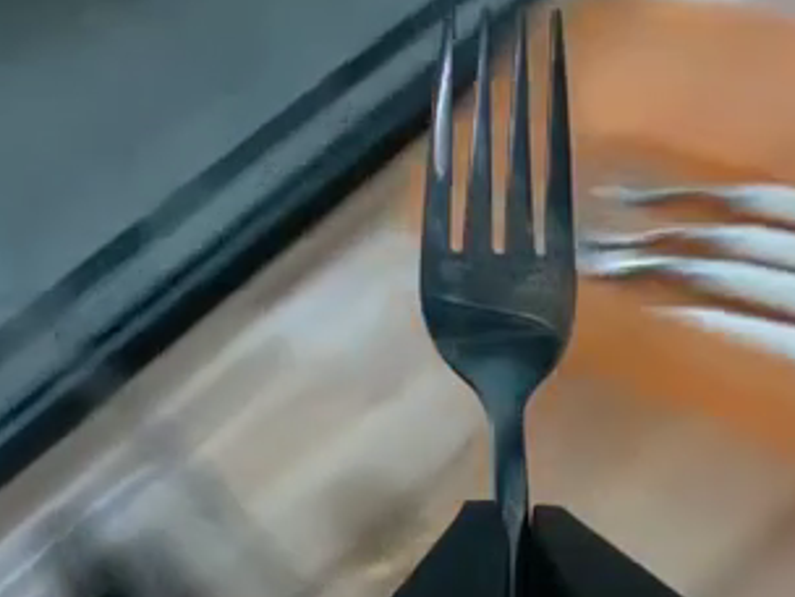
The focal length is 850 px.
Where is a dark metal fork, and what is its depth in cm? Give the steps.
Pixel: (498, 289)
Edges: (422, 278), (574, 278)
Span in the image = 574 - 422 = 152 px
True span: about 2.3 cm
Distance = focal length * true span / span in the image = 850 * 2.3 / 152 = 12.9 cm
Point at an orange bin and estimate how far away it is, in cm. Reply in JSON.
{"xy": [725, 92], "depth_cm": 32.6}
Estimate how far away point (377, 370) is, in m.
0.342
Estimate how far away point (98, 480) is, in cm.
35.1
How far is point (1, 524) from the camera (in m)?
0.352
